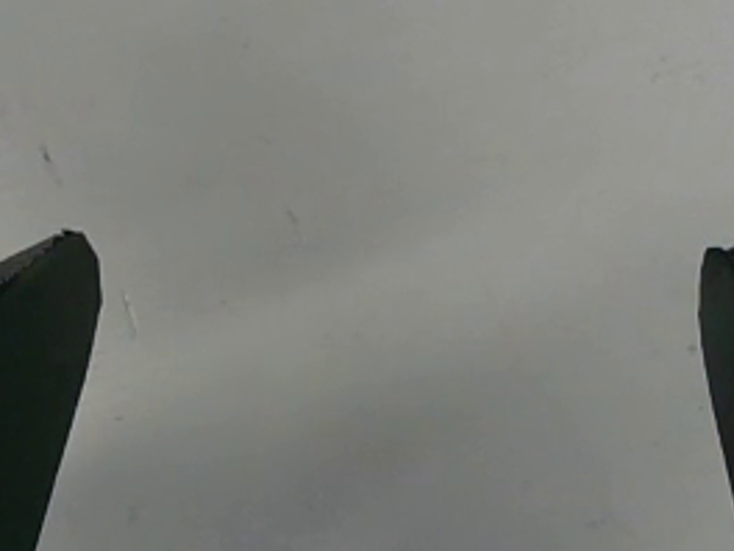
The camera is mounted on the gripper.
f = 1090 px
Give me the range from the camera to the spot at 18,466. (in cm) About 13.0 centimeters from the camera.
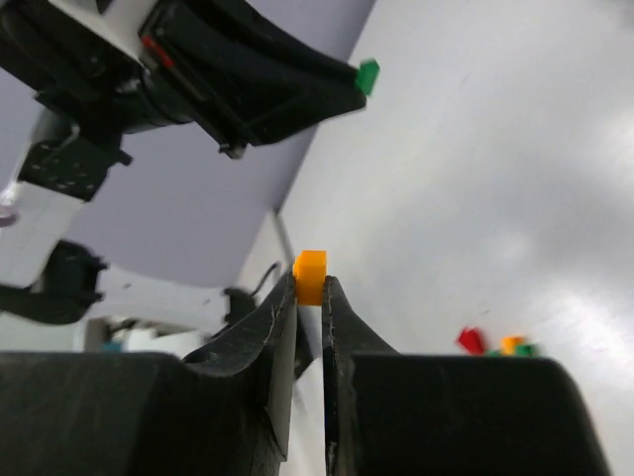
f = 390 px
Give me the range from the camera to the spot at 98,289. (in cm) About 51.1 centimeters from the camera.
